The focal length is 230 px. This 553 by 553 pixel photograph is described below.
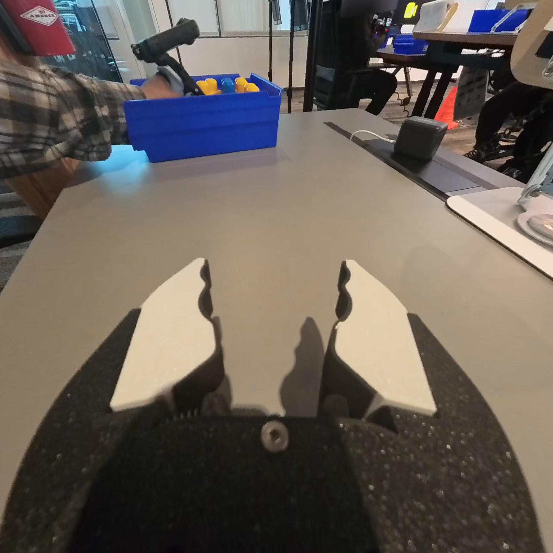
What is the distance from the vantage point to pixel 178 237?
30.4 centimetres

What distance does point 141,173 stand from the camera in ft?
1.406

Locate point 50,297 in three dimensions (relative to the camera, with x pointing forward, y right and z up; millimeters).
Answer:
(238, -232, -22)

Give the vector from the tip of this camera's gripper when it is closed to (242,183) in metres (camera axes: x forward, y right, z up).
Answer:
(0.262, -0.060, 0.153)

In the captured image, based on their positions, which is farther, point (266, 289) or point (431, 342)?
point (266, 289)

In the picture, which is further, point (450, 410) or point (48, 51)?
point (48, 51)

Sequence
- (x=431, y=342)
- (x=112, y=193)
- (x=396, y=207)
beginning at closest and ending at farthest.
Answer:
(x=431, y=342) < (x=396, y=207) < (x=112, y=193)

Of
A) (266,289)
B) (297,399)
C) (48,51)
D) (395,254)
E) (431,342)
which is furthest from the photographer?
(48,51)

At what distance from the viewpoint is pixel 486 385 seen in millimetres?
181

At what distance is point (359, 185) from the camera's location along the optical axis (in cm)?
40.1

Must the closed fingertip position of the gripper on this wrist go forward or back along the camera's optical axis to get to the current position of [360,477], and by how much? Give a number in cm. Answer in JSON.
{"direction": "back", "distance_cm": 10.0}

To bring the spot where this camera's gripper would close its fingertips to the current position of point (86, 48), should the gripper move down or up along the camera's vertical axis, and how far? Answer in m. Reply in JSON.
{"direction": "up", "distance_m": 2.592}

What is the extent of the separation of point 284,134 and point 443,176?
0.369 m

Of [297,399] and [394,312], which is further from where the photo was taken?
[297,399]

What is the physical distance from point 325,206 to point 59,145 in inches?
16.81

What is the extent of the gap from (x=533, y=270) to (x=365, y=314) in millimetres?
313

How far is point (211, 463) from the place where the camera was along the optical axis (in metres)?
0.045

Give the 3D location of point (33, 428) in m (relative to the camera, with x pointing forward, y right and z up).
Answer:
(0.162, -0.169, -0.106)

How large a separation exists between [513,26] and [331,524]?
8.068 ft

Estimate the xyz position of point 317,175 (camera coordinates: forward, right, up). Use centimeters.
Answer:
(42.6, 7.5, 18.6)

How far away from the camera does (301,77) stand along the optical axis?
14.601ft

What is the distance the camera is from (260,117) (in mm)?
460

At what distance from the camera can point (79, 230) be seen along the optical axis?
31.4 cm

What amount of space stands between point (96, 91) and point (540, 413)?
0.658 m

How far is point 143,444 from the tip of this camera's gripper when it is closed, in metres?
0.109

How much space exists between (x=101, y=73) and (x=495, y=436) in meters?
4.107

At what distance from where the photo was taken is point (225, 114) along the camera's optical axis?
437 mm
